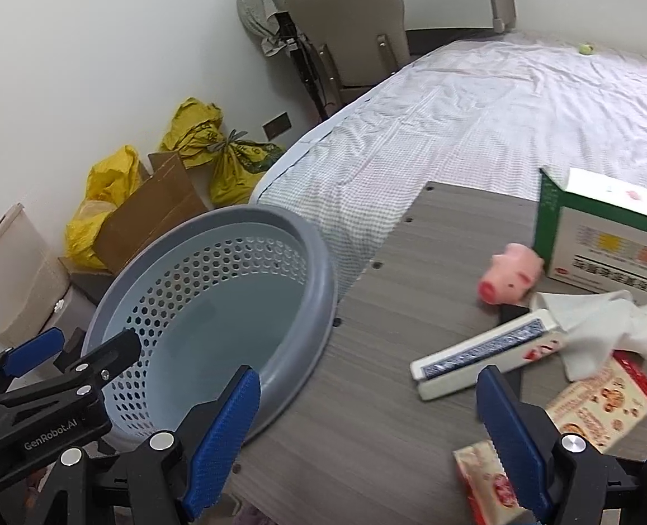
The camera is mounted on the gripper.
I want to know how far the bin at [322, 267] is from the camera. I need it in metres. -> Roughly 0.256 m
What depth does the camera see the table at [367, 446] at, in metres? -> Roughly 0.175 m
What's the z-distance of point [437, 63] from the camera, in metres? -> Roughly 0.900 m
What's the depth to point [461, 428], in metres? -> Roughly 0.164 m
